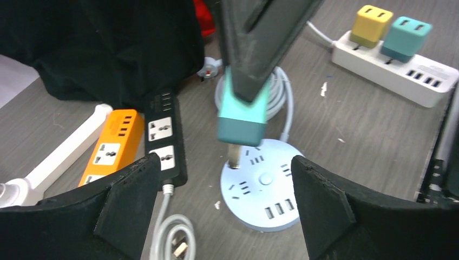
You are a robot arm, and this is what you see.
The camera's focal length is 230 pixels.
To bring the yellow plug at x=373, y=17 toward the teal plug at x=243, y=116, should the gripper drag it rightward in the image? no
Moving at the same steady speed straight from the camera, which could the gripper reach last, the yellow plug at x=373, y=17 or the teal plug at x=243, y=116? the yellow plug
If a flash went off at the camera, which object would its light reach first, the yellow plug at x=373, y=17 or the teal plug at x=243, y=116? the teal plug
If I tell you to grab whichever is farther left in the image, which do you take, the teal plug at x=243, y=116 or the yellow plug at x=373, y=17? the teal plug
